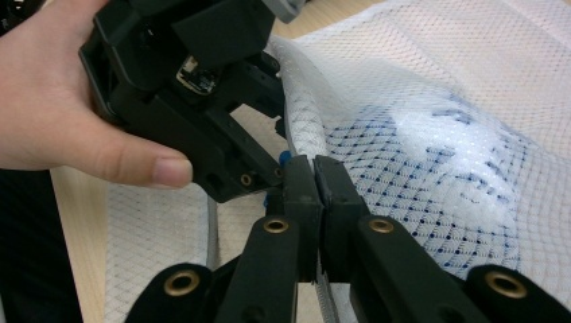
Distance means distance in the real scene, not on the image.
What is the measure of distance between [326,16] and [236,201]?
223 mm

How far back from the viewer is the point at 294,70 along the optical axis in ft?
0.594

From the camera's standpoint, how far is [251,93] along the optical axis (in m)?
0.168

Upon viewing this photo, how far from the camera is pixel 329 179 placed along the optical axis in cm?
8.9

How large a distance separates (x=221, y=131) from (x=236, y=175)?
2.2 cm

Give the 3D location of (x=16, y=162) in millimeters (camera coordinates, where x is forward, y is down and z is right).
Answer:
(138, 1, -128)

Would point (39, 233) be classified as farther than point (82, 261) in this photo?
Yes

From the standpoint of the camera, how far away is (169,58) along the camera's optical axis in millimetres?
120

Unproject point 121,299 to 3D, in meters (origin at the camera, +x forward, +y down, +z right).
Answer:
(0.194, 0.093, -0.109)

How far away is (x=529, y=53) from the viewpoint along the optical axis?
27.9 centimetres

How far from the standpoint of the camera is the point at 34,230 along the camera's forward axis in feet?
0.902

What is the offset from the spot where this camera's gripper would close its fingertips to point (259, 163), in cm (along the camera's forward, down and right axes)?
(2.8, -0.5, -2.1)

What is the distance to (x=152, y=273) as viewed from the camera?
0.658 feet

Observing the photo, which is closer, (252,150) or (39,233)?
(252,150)

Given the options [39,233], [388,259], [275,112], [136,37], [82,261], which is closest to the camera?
[388,259]

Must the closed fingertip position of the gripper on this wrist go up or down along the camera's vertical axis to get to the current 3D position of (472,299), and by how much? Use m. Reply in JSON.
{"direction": "down", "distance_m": 0.019}

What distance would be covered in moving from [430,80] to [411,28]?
7.0 centimetres

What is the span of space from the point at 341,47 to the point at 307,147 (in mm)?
191

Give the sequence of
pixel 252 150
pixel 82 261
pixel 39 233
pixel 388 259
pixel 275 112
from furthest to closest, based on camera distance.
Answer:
1. pixel 39 233
2. pixel 82 261
3. pixel 275 112
4. pixel 252 150
5. pixel 388 259

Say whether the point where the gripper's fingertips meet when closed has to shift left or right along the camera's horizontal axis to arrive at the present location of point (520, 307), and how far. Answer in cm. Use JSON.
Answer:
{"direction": "right", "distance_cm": 3.1}

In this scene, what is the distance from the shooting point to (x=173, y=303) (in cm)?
5.2

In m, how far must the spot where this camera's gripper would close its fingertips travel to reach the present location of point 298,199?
0.034

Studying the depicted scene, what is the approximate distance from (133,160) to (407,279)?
11.5cm

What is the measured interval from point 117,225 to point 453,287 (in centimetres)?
22.8

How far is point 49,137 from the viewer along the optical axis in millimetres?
126

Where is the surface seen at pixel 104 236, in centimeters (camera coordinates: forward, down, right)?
(21.4, 5.5, -13.3)
